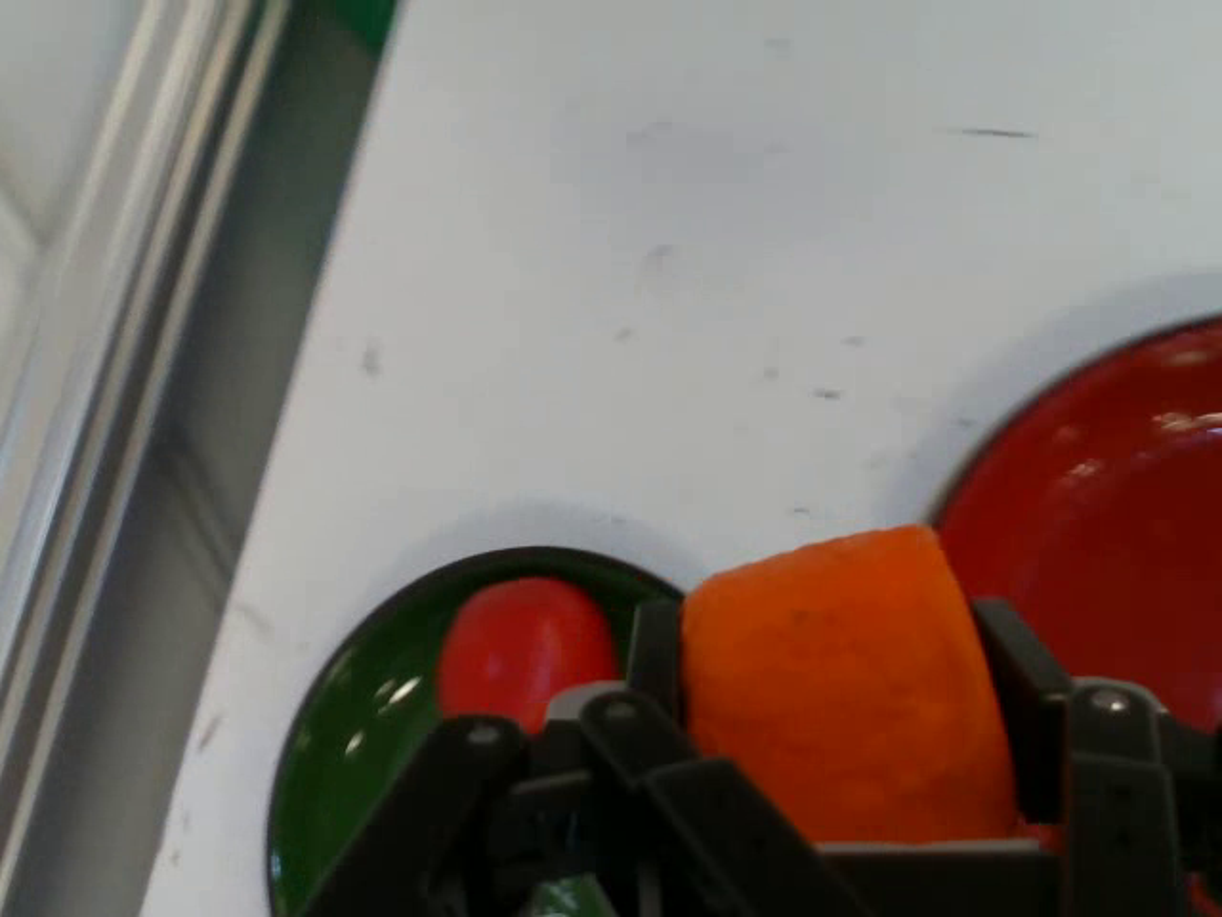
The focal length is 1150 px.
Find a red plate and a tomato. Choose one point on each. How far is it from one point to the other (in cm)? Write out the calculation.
Red plate: pixel (1108, 478), depth ≈ 42.4 cm
Tomato: pixel (522, 646), depth ≈ 40.8 cm
Gap in the image plane ≈ 22.1 cm
Depth gap = 42.4 - 40.8 = 1.6 cm
Distance = √(gap in the image plane² + depth gap²) = √(22.1² + 1.6²) = 22.2 cm
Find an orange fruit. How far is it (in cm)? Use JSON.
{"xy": [842, 686], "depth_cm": 15.4}
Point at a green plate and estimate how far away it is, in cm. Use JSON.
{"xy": [354, 736], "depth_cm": 48.6}
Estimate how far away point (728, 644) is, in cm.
16.2
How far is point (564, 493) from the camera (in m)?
0.497
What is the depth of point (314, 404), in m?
0.549
